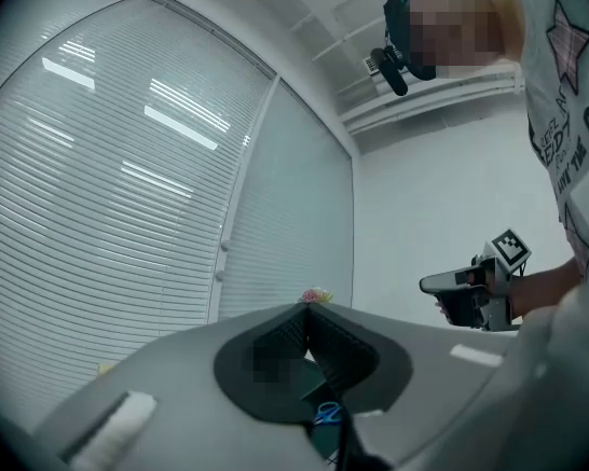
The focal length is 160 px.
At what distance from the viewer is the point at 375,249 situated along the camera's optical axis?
1356 mm

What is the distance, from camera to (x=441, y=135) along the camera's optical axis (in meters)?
1.19

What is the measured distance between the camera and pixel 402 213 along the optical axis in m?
1.30

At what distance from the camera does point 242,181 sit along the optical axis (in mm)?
644

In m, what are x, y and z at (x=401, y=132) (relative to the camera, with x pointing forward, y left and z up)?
(1.560, -1.333, 1.308)

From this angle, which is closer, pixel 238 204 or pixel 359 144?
pixel 238 204

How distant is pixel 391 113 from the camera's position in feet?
4.27

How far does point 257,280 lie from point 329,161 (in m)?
1.07

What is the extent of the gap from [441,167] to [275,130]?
1.58 m

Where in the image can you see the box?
(312, 382)

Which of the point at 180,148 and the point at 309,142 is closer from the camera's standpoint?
the point at 180,148

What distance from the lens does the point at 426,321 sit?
0.92m

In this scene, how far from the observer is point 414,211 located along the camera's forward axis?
4.023ft

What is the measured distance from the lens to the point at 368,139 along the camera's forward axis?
6.101ft

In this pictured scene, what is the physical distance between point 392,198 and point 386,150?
72.5 centimetres

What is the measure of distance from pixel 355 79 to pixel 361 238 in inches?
77.09

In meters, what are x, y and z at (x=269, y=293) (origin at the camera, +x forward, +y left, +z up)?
(0.709, 0.115, -0.260)

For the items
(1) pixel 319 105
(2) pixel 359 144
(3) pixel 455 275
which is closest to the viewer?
(3) pixel 455 275
